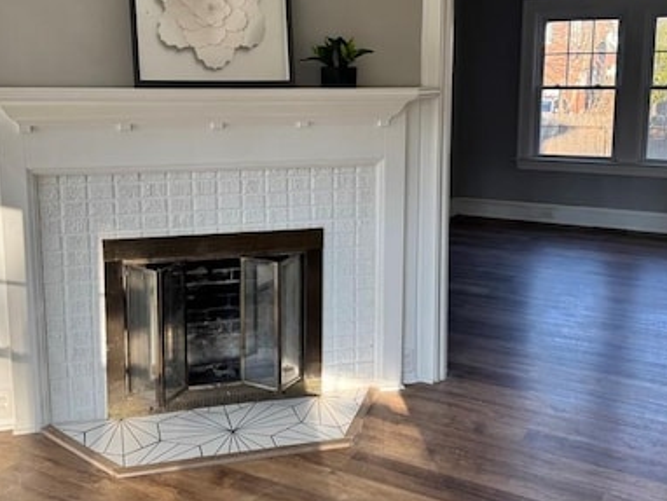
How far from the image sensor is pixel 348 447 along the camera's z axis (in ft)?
10.3

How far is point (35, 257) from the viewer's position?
305 cm

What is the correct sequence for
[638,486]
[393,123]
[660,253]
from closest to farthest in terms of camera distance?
[638,486], [393,123], [660,253]

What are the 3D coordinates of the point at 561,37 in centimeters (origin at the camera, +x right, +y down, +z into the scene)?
(223, -208, 726)

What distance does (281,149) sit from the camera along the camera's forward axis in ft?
10.7

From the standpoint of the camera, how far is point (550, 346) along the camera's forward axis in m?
4.24

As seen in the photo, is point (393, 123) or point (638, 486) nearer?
point (638, 486)

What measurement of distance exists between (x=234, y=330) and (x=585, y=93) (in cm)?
513

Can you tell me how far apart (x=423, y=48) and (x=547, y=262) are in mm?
3075

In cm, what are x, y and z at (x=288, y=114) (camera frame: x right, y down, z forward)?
(-19, -58, 316)

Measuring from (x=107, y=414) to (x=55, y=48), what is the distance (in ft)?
5.12

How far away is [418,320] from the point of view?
146 inches

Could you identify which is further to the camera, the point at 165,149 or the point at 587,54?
the point at 587,54

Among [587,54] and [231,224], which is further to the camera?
[587,54]

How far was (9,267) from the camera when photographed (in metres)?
3.03

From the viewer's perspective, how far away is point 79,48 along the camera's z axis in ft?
9.85

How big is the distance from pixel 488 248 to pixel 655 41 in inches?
100.0

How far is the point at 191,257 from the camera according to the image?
3.30 meters

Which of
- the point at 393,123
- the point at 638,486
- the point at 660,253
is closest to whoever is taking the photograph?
the point at 638,486

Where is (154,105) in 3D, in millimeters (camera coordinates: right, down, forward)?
(-707, -573, 2941)

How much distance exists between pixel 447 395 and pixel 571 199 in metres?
4.44

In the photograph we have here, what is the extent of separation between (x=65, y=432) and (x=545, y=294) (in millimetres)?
3293

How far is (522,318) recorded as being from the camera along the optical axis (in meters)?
4.71
